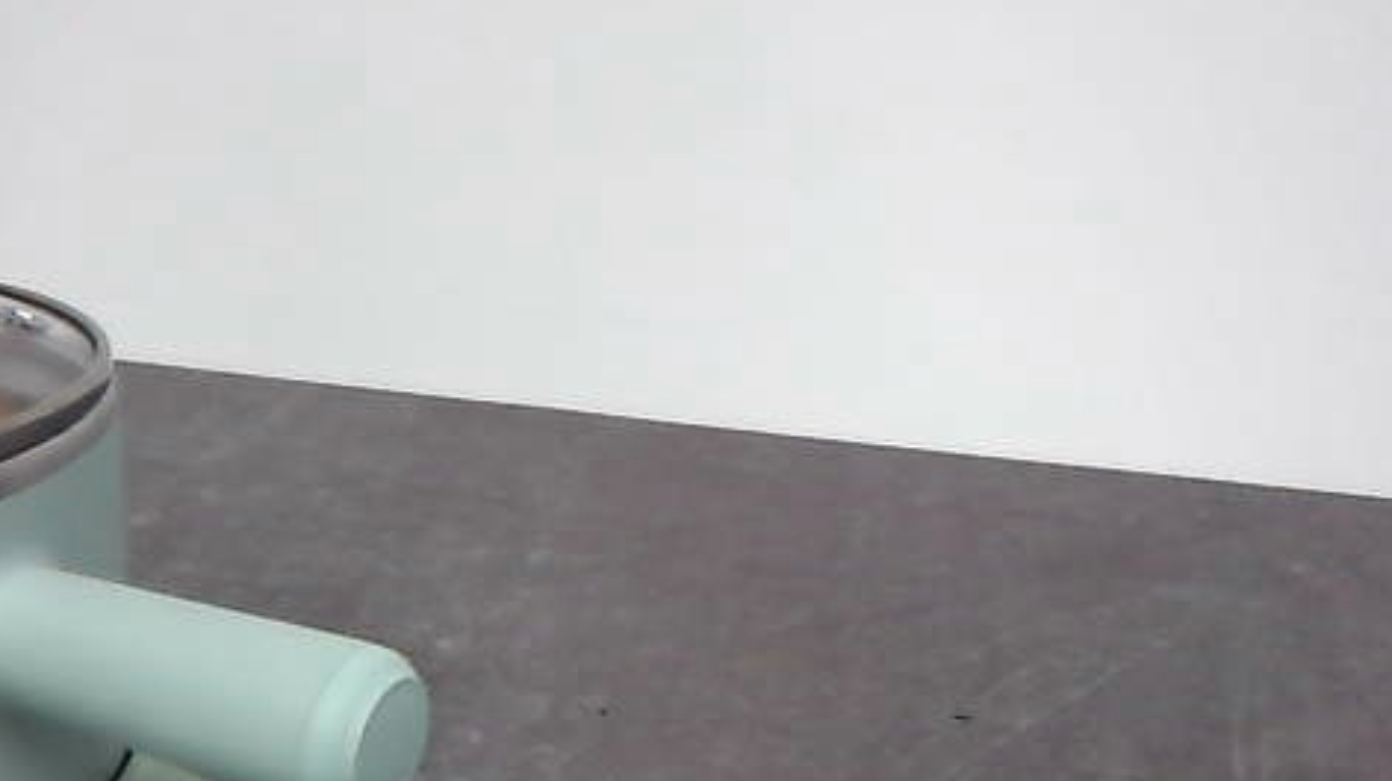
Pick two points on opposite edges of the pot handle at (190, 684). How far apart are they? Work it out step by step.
Physical span ~ 2.7 cm
Opposite edges: (166, 758), (216, 607)
Span in the image = sqrt((216 - 166)**2 + (758 - 607)**2) = 159 px
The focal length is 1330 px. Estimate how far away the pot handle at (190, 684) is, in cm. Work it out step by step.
Depth = focal length * physical span / span in the image = 1330 * 2.7 / 159 = 22.6 cm
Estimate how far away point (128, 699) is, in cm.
23.2
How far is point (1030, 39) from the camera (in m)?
0.66
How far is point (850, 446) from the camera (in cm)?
74.3
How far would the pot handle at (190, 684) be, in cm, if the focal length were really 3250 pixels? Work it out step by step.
Depth = focal length * physical span / span in the image = 3250 * 2.7 / 159 = 55.2 cm
